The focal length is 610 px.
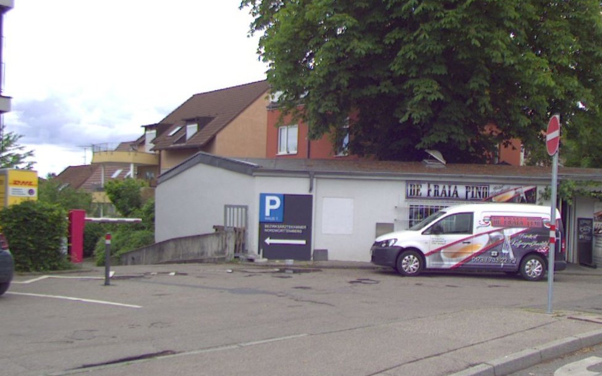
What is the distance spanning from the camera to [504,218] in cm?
1461

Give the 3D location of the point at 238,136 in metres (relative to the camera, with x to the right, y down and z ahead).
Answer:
(-3.98, -3.16, 40.12)

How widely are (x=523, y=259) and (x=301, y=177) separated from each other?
6.36 meters

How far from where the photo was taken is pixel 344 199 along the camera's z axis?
17496 mm

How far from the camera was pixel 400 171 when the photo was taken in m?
17.3

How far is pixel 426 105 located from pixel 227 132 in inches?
921

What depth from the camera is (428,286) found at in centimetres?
1226

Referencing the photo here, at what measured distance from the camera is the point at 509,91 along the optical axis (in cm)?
2024

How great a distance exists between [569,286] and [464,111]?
788 cm

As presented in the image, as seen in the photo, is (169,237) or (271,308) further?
(169,237)

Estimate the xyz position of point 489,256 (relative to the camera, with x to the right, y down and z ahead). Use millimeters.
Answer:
(4537, 1592, 14499)

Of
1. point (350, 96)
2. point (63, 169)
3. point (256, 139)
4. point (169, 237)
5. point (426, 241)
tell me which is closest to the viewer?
point (426, 241)

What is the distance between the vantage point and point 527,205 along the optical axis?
14743 mm

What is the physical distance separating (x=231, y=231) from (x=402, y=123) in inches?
304

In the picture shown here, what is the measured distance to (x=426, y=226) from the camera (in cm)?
1461

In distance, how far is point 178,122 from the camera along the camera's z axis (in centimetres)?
4533

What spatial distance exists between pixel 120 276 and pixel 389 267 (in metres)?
7.10

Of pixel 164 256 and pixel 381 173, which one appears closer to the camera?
pixel 381 173

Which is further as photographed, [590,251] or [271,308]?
[590,251]

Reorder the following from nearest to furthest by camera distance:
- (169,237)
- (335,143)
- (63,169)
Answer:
(169,237)
(335,143)
(63,169)

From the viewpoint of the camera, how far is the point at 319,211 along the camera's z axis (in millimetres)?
17470

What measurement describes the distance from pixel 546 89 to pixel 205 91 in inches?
1338

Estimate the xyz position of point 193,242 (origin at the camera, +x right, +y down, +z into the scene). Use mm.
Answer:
(-3141, 1541, 18235)
